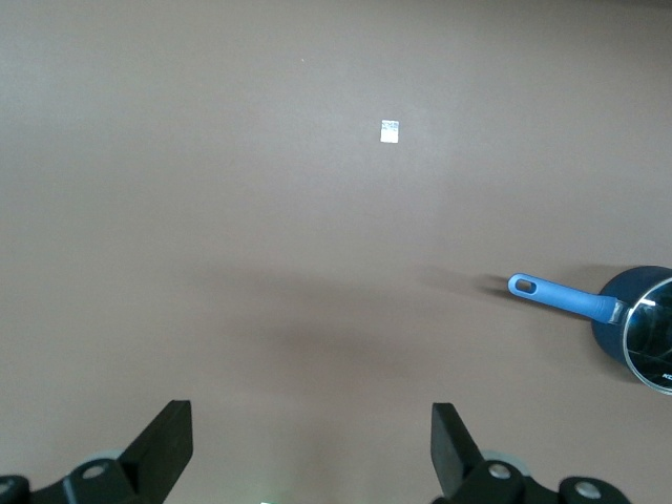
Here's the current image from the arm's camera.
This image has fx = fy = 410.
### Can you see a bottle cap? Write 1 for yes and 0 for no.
0

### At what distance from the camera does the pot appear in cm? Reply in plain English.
The camera depth at the pot is 57.4 centimeters.

